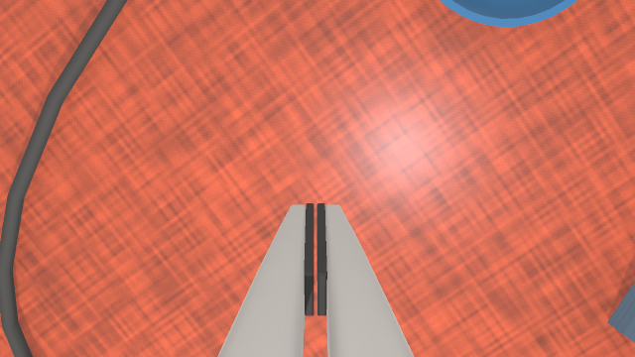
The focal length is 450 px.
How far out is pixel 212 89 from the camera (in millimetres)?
196

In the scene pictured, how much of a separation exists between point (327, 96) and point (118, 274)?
125 millimetres

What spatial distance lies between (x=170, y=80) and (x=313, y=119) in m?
0.064

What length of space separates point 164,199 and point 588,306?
196mm

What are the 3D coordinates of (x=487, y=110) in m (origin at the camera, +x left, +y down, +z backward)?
(-0.073, -0.029, -0.193)

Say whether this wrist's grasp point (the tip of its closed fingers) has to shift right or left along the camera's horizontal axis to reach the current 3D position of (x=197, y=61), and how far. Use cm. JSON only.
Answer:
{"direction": "left", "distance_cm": 5.1}

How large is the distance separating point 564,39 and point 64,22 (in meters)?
0.212

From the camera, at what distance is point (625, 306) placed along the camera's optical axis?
19.7 centimetres

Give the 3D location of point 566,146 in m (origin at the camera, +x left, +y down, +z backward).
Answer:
(-0.106, -0.014, -0.194)

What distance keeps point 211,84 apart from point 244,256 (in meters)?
0.078

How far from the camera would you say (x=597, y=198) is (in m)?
0.196

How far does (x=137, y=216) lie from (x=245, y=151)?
5.8cm

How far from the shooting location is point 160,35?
0.194 metres

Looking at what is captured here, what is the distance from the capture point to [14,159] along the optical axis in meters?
0.203

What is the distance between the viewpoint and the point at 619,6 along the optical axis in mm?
186

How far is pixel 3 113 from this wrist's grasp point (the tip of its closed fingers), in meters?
0.155

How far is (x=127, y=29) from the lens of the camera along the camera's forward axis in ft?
0.637

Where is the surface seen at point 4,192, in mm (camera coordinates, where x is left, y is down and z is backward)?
(142, 7, -206)

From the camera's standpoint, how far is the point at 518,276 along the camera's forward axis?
0.662 ft

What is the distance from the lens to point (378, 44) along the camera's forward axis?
0.191 m

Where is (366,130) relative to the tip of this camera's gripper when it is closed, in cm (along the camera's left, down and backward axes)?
(-2.2, -3.5, -5.0)
